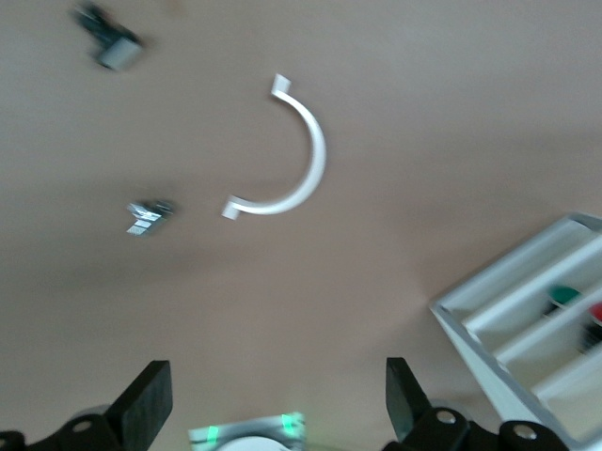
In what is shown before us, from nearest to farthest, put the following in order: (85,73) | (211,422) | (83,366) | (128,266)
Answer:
(85,73), (128,266), (83,366), (211,422)

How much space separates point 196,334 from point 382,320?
30.1cm

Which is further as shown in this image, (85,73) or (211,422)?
(211,422)

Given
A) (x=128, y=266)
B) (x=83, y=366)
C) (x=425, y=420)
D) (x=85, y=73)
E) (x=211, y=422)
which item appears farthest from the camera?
(x=211, y=422)

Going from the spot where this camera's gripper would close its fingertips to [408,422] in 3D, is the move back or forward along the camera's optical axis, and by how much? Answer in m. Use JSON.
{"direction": "back", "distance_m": 0.048}

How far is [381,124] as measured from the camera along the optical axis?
0.499 metres

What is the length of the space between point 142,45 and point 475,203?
0.506 m

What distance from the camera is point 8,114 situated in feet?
1.410

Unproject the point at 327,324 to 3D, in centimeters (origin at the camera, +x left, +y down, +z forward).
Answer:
(-3.9, 15.5, 59.3)

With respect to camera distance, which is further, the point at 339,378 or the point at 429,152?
the point at 339,378

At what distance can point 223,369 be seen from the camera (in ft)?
1.938

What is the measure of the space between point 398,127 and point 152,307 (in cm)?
43.9

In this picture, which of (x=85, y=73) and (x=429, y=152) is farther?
(x=429, y=152)

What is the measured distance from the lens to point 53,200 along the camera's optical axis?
46.9 centimetres

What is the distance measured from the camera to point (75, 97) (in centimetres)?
43.4

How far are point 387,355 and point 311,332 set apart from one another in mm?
147

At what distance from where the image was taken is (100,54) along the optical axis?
0.398m

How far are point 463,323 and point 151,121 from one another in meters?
0.519

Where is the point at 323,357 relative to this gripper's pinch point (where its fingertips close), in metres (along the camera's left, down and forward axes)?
(-0.042, 0.153, 0.448)

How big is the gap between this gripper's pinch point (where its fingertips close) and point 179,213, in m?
0.380

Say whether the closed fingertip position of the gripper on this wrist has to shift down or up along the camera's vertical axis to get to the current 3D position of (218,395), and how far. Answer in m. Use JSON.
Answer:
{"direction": "down", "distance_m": 0.214}

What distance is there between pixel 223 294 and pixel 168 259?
95 mm

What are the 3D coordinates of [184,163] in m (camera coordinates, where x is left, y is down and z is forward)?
(0.156, -0.086, 0.478)

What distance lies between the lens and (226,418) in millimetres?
624

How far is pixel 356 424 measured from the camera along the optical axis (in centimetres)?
67.4

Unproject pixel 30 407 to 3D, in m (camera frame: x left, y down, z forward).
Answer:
(0.424, 0.276, 0.561)

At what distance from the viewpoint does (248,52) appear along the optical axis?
0.446 meters
